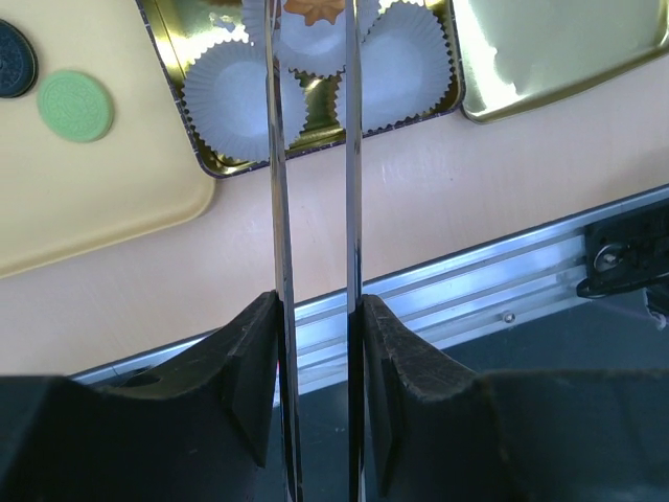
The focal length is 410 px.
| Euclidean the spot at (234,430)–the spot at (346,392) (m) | 0.320 |
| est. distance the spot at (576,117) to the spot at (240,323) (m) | 0.325 |
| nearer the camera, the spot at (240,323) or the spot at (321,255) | spot at (240,323) |
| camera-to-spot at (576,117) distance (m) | 0.319 |
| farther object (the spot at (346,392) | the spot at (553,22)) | spot at (346,392) |
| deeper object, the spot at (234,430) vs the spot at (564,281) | spot at (564,281) |
